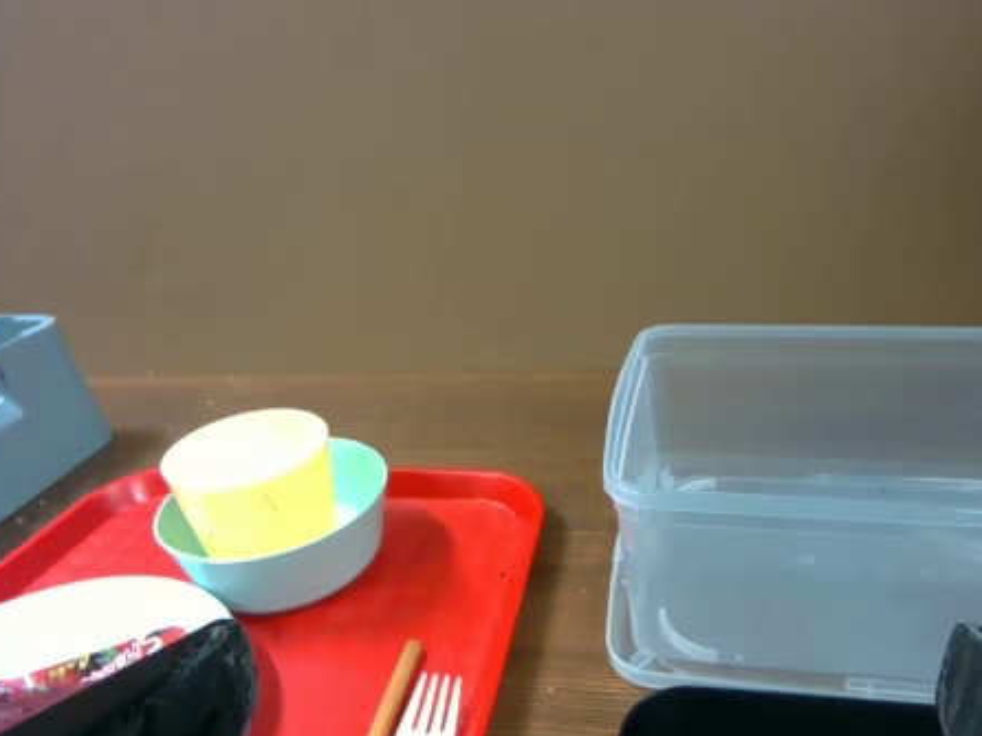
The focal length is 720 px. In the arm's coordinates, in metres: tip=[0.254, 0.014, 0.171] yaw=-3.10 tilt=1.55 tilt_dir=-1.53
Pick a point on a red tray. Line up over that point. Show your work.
Red tray: pixel (439, 591)
Where the gripper would land: below the picture
Error right in the picture ~ -0.093 m
Error up in the picture ~ 0.226 m
Picture right, in the arm's axes = (cos(yaw), sin(yaw)) = (cos(-3.10), sin(-3.10)) = (-0.999, -0.042)
Picture up, in the arm's axes = (-sin(yaw), cos(yaw)) = (0.042, -0.999)
Move = error right * picture right + error up * picture up = -0.093 * (-0.999, -0.042) + 0.226 * (0.042, -0.999) = (0.102, -0.222) m
Goal = tip + move = (0.254, 0.014) + (0.102, -0.222) = (0.356, -0.208) m
Length of the move = sqrt(0.102**2 + (-0.222)**2) = 0.244 m
Lined up before the move (within 0.02 m)? 0.244 >= 0.02, so no
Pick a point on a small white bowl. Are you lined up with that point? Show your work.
Small white bowl: pixel (278, 582)
Where the gripper would land: below the picture
Error right in the picture ~ -0.163 m
Error up in the picture ~ 0.202 m
Picture right, in the arm's axes = (cos(yaw), sin(yaw)) = (cos(-3.10), sin(-3.10)) = (-0.999, -0.042)
Picture up, in the arm's axes = (-sin(yaw), cos(yaw)) = (0.042, -0.999)
Move = error right * picture right + error up * picture up = -0.163 * (-0.999, -0.042) + 0.202 * (0.042, -0.999) = (0.171, -0.195) m
Goal = tip + move = (0.254, 0.014) + (0.171, -0.195) = (0.425, -0.181) m
Length of the move = sqrt(0.171**2 + (-0.195)**2) = 0.259 m
Lined up (within 0.02 m)? 0.259 >= 0.02, so no
